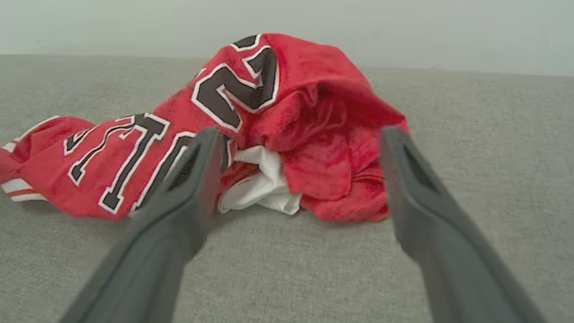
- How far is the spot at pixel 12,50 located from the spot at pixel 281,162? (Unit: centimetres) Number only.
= 85.1
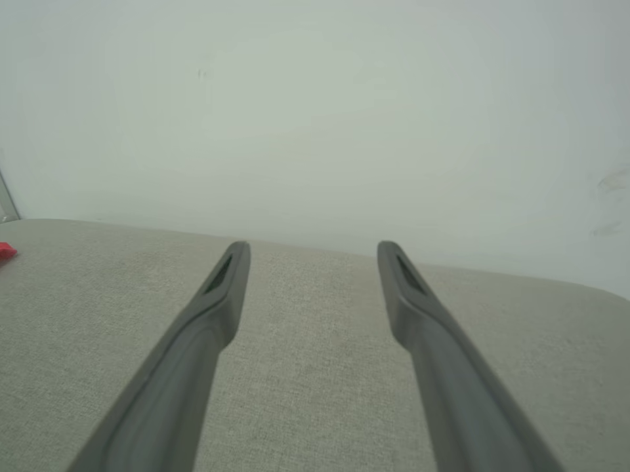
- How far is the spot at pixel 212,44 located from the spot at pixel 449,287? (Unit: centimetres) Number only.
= 57.0
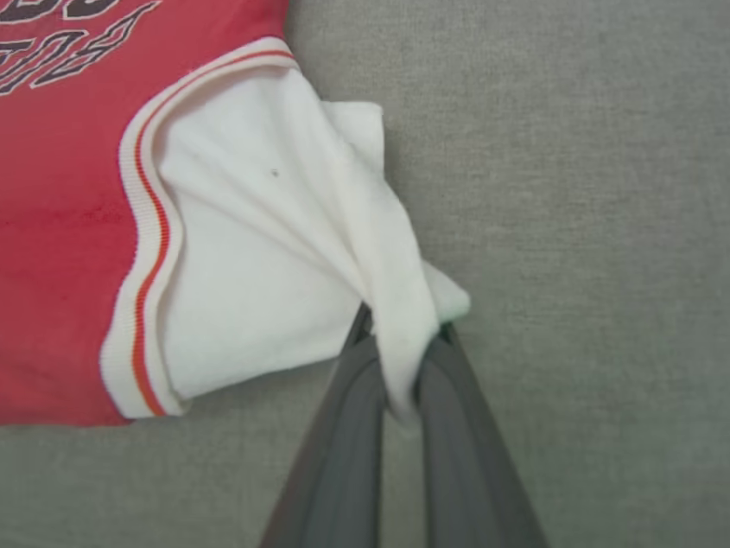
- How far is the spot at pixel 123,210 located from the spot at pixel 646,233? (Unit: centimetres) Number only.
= 18.7
